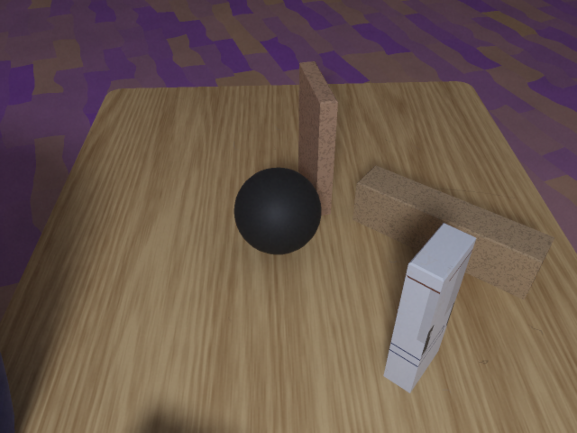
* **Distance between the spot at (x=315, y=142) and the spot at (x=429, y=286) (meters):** 0.152 m
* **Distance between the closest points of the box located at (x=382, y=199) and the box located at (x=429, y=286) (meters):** 0.064 m
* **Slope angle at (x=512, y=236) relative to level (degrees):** 0°
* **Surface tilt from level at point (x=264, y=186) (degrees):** 21°
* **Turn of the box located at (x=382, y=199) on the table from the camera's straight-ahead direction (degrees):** 53°
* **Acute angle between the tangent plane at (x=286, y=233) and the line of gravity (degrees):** 12°
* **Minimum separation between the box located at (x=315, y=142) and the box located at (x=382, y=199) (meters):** 0.017 m
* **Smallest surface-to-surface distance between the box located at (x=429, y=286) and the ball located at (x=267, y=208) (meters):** 0.082 m
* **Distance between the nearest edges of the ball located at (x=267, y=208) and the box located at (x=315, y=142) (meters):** 0.009 m
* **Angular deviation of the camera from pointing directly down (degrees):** 48°
